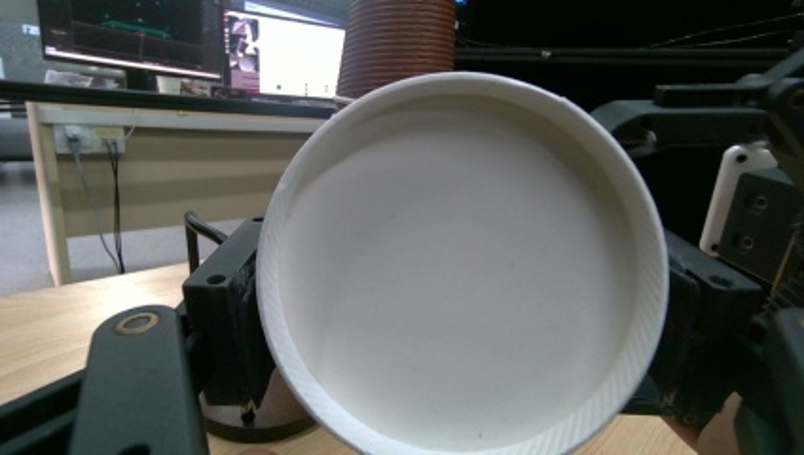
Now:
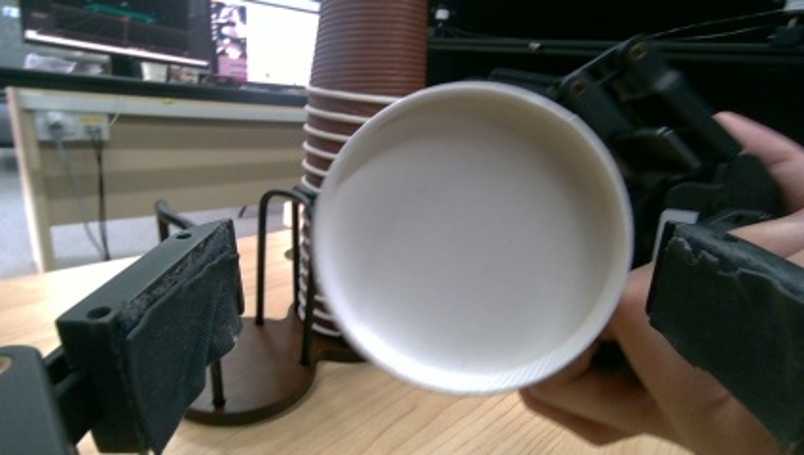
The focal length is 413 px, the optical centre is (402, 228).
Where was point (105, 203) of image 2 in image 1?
[120, 215]
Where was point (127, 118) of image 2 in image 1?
[143, 131]
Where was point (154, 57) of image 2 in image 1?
[168, 71]
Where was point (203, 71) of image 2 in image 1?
[216, 83]
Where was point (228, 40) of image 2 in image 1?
[241, 54]
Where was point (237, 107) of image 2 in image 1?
[250, 118]
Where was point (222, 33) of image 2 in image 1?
[235, 46]
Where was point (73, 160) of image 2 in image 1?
[89, 172]
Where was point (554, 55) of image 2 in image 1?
[567, 63]
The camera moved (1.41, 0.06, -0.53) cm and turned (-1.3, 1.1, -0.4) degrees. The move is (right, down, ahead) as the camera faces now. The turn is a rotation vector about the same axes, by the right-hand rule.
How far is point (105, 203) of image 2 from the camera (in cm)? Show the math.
Same point in image 1: (120, 215)
Lens distortion: small
Without the rotation = (120, 215) rotated by (1.3, -1.1, 0.4) degrees = (108, 203)
Shift in x = 108 - 105 = 3 px, too small to triangulate
Estimated depth: about 133.1 cm
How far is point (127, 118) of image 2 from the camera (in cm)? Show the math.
Same point in image 1: (143, 131)
Lens distortion: small
Without the rotation = (143, 131) rotated by (1.3, -1.1, 0.4) degrees = (131, 118)
Shift in x = 131 - 127 = 4 px, too small to triangulate
Estimated depth: about 130.0 cm
